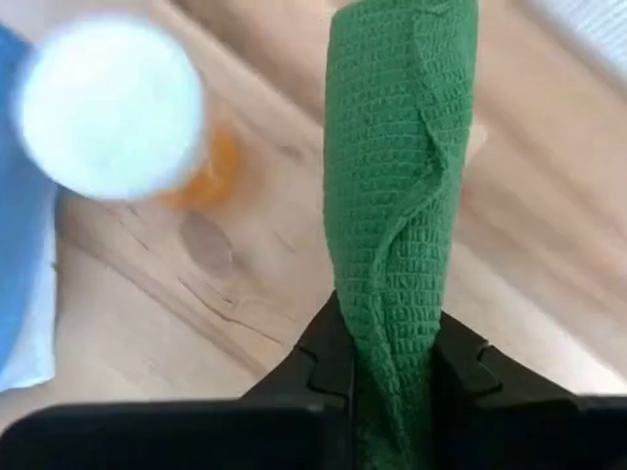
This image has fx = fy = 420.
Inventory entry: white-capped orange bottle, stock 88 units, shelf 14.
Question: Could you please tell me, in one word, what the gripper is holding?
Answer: Fabric

Question: distance camera the green woven bandage roll near x=396, y=196
Roughly is fine.
Answer: 8 cm, roughly.

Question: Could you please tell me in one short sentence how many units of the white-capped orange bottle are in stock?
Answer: There are 88 units in stock.

Question: 40 cm: is the spot at x=208, y=310 farther than that from the camera?
Answer: no

Question: what depth is the spot at x=408, y=59 at
Roughly is fine.
Answer: Looks like 8 cm.

Question: How far back from the spot at x=383, y=77 is the spot at x=585, y=227 along the optical axis? Roughly is fine.
Answer: 9 cm farther.

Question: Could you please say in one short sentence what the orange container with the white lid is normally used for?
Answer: It looks like a pill bottle, which is normally used for holding medicine.

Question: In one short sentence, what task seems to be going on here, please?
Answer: The gripper seems to be picking up or moving a green strip of textured fabric over a wooden surface.

